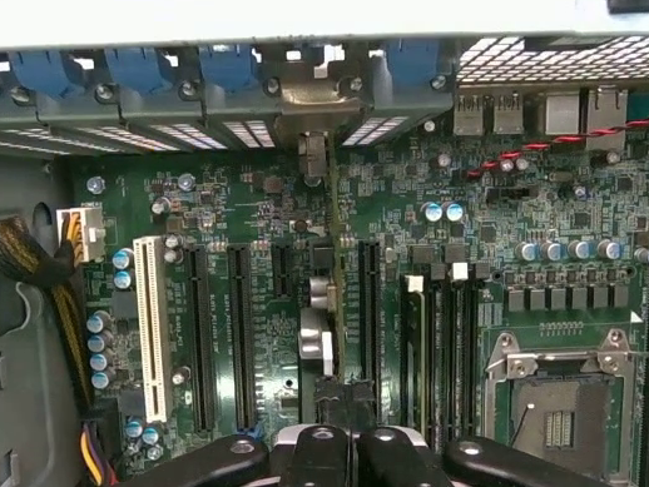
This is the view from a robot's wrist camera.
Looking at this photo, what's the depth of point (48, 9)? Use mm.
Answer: 77 millimeters
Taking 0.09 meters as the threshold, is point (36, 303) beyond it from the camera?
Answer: Yes
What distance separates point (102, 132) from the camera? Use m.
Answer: 0.143 meters
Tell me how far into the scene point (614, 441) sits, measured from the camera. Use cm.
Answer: 25.2 centimeters
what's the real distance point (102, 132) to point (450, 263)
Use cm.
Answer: 15.4 centimeters
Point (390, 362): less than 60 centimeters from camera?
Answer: Yes
